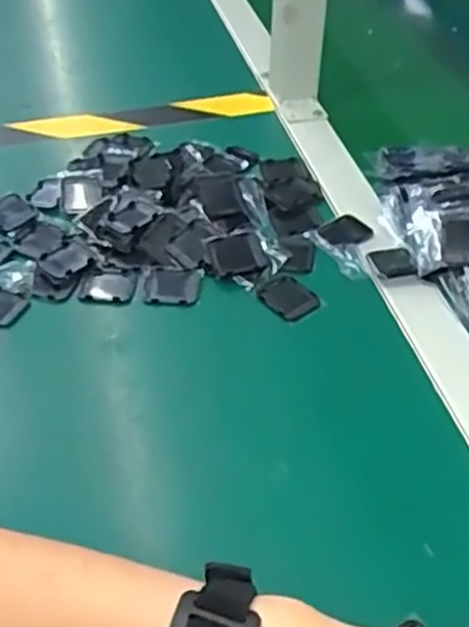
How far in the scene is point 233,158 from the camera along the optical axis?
64.7 centimetres

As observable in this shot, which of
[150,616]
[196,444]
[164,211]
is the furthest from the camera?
[164,211]

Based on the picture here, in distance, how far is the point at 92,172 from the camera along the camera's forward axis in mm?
616

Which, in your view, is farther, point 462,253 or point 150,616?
point 462,253

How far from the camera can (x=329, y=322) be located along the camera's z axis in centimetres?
50.1

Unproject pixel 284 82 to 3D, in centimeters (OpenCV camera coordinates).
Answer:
(5.1, -23.8, 77.4)

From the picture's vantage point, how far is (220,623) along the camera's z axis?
28.9 cm

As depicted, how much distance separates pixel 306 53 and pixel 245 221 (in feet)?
0.875

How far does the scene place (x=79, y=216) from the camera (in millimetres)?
579

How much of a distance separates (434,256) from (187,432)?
0.707 ft

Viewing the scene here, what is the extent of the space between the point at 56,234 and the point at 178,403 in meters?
0.204

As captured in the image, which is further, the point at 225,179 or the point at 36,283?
the point at 225,179

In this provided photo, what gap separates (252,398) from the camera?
0.448m

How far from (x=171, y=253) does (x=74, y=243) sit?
79 millimetres

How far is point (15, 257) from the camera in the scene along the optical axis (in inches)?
21.87

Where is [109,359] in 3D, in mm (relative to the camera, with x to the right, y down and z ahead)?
(-82, 30, 475)

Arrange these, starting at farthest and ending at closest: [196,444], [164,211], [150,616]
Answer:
[164,211] > [196,444] > [150,616]

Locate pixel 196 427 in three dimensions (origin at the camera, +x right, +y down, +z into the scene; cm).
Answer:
(-2.3, 6.8, 43.4)

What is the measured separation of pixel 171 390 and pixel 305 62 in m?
0.439

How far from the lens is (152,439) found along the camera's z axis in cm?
42.9

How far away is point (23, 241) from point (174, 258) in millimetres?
125

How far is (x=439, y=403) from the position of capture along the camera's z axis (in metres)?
0.447

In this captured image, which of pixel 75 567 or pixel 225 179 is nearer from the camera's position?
pixel 75 567
